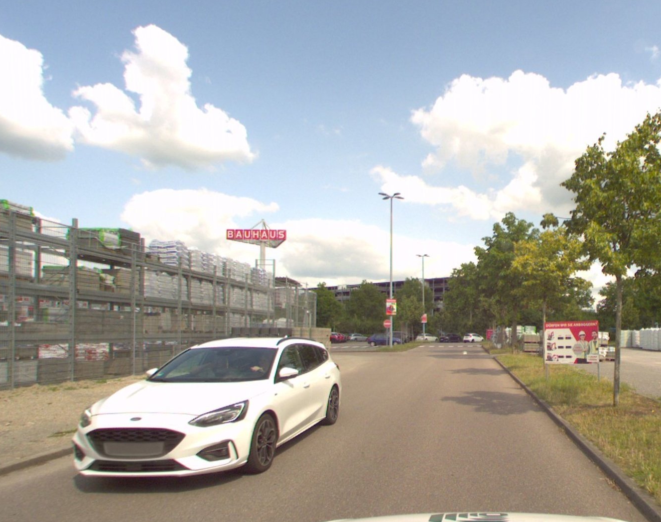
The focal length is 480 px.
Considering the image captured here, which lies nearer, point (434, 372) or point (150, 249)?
point (434, 372)

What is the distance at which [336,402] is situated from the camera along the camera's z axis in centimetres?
825

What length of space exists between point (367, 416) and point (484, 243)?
62.7 feet

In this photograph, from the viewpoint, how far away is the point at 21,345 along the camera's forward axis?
1340 centimetres

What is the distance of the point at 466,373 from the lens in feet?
54.4

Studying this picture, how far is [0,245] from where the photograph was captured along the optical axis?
13149mm

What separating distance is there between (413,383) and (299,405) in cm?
823

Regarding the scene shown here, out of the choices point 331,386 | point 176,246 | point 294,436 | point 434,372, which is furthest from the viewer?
point 176,246

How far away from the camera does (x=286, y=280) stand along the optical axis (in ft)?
95.4

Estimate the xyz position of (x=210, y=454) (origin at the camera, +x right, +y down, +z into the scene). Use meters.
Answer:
(-1.16, 1.96, 5.21)

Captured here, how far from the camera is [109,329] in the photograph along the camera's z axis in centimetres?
1614

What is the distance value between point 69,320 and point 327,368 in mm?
9206

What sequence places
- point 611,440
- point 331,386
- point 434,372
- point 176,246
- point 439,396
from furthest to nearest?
point 176,246 > point 434,372 > point 439,396 > point 331,386 > point 611,440

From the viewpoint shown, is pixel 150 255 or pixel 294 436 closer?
pixel 294 436

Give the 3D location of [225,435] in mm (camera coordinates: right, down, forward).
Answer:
(-1043, 1812, 5341)

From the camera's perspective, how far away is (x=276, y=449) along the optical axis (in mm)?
5860

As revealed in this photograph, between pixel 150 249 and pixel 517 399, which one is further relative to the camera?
pixel 150 249

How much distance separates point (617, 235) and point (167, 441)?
23.9 feet

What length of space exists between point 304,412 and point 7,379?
9.01 meters

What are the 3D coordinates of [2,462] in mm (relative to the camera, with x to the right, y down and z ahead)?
(-3607, 2331, 6483)

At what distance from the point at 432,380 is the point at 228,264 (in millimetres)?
12883

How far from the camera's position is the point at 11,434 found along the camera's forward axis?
26.5ft

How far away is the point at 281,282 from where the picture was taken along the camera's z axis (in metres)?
33.3
